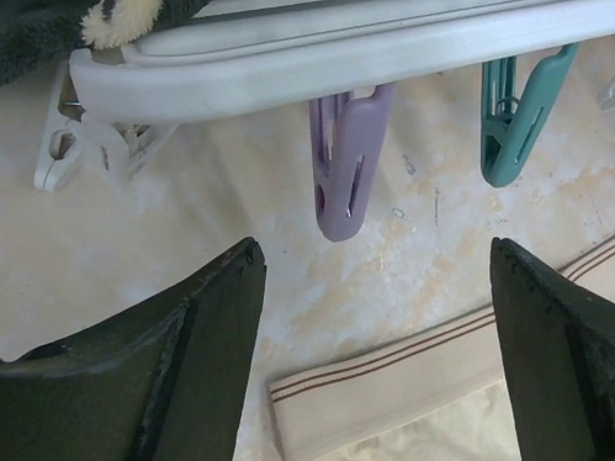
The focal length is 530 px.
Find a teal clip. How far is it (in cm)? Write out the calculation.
Position in the image: (517, 115)
Opposite edges: (482, 91), (546, 120)
Size in the image = √((546 − 482)² + (120 − 91)²) = 70 px
True size ≈ 2.6 cm
Distance = focal length × true size ÷ size in the image = 530 × 2.6 ÷ 70 = 19.7 cm
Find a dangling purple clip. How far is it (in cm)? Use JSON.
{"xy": [349, 152], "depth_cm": 15.6}
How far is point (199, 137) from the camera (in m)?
0.23
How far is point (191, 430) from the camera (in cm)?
9.1
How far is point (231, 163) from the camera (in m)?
0.23
